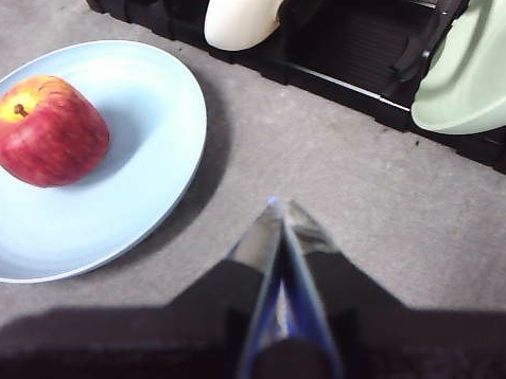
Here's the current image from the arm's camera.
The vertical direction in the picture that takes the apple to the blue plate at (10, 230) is down.
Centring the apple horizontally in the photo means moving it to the right.
